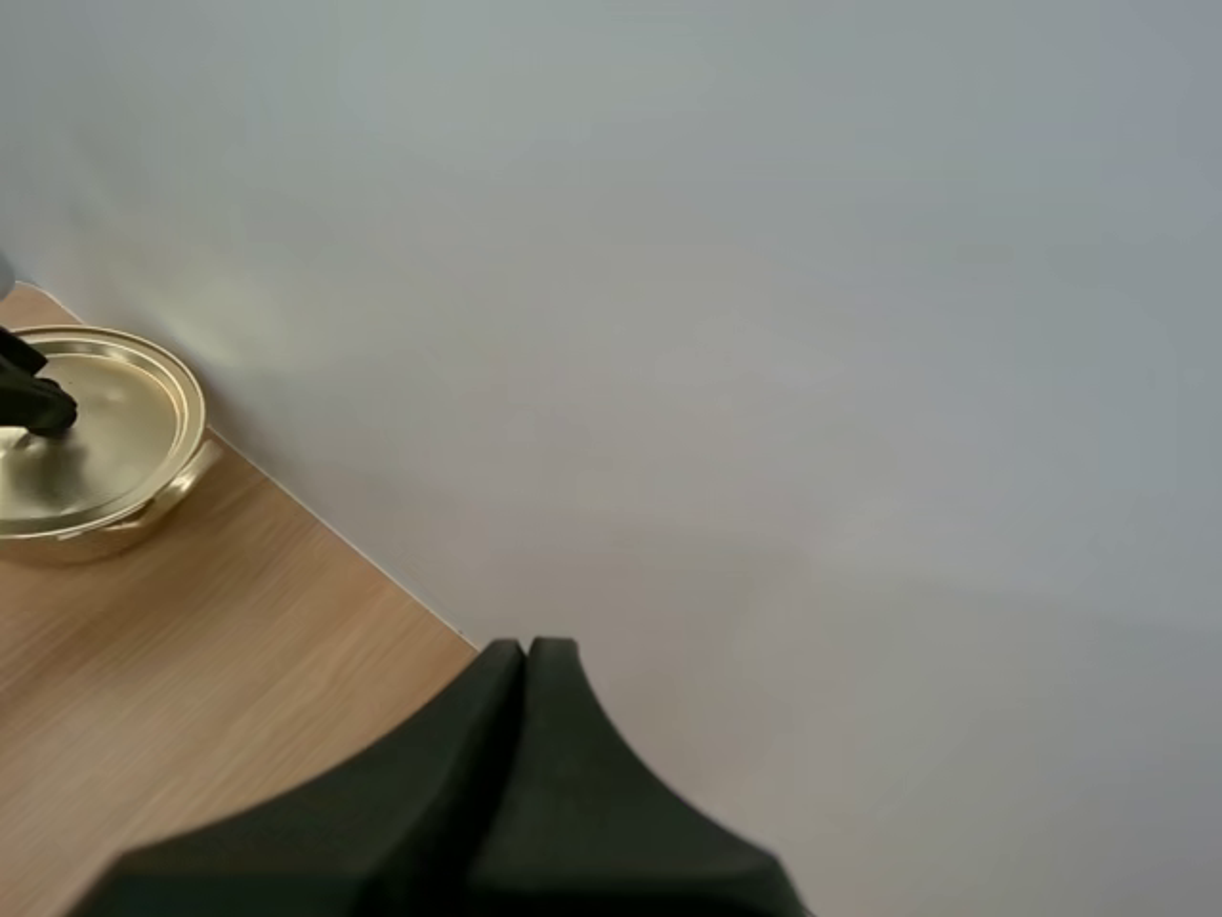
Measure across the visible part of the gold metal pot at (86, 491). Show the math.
Actual size ≈ 15.1 cm
Edge pixels: (110, 331), (110, 553)
Size in pixels = 553 − 331 = 222 px
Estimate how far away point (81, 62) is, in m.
0.36
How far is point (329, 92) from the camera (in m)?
0.28
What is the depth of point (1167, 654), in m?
0.22
